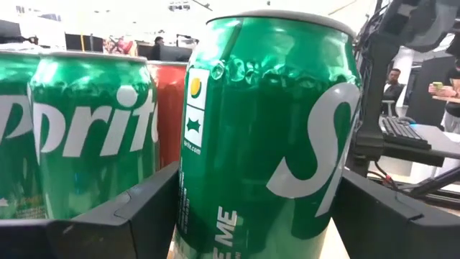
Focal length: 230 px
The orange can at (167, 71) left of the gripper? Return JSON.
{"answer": true}
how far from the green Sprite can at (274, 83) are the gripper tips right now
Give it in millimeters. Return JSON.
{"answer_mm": 57}
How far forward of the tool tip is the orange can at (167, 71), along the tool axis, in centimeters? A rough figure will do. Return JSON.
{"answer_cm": 8}
